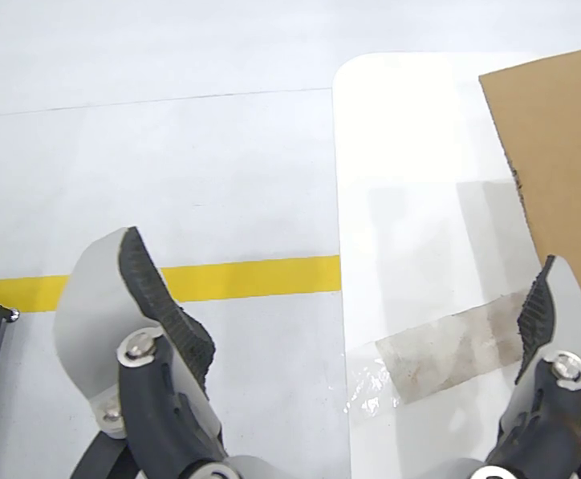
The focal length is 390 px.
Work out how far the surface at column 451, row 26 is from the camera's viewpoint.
4.3 feet
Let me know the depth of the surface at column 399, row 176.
1.1 feet
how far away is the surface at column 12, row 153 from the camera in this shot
4.2 feet
